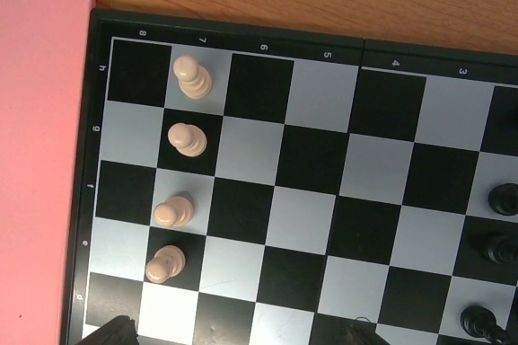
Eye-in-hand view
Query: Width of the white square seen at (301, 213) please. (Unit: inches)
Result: Approximately 1.2 in.
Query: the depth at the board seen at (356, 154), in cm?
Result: Approximately 17.6 cm.
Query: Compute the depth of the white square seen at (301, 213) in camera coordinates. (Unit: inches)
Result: Approximately 7.2 in.
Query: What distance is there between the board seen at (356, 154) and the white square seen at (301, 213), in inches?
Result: Approximately 1.6 in.
